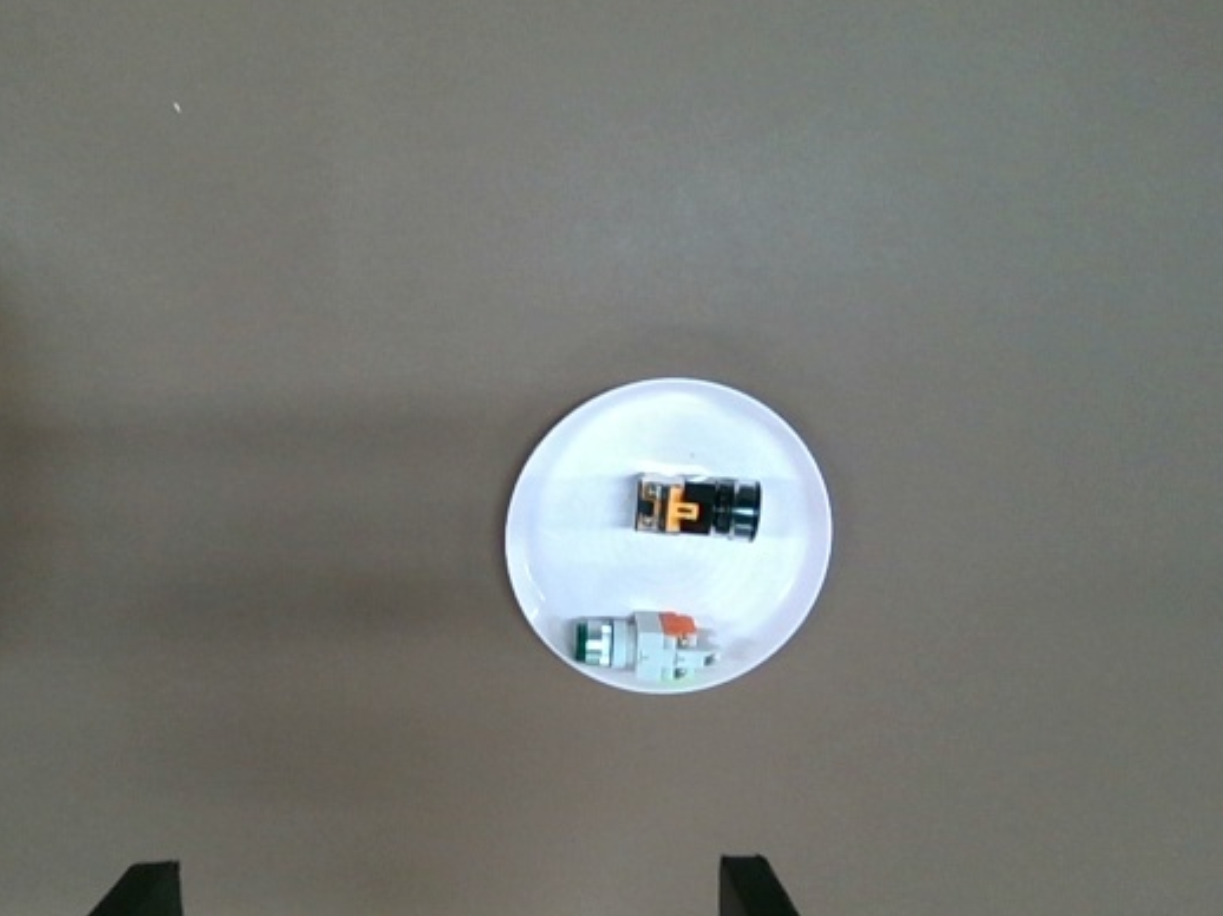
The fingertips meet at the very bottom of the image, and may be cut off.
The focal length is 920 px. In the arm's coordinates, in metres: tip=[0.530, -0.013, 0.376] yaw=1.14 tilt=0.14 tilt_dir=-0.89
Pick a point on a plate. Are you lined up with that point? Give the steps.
Plate: at (766, 577)
Going straight down, the gripper lands at: (524, 496)
Gap right in the image ≈ 0.142 m
Gap up in the image ≈ -0.050 m
Image right, in the arm's axes = (cos(yaw), sin(yaw)) = (cos(1.14), sin(1.14)) = (0.418, 0.909)
Image up, in the arm's axes = (-sin(yaw), cos(yaw)) = (-0.909, 0.418)
Move = gap right × image right + gap up × image up = 0.142 × (0.418, 0.909) + (-0.050) × (-0.909, 0.418) = (0.105, 0.108) m
Target = tip + move = (0.530, -0.013) + (0.105, 0.108) = (0.635, 0.095) m
Distance to move = √(0.105² + 0.108²) = 0.151 m
Lined up (within 0.02 m)? 0.151 ≥ 0.02, so no
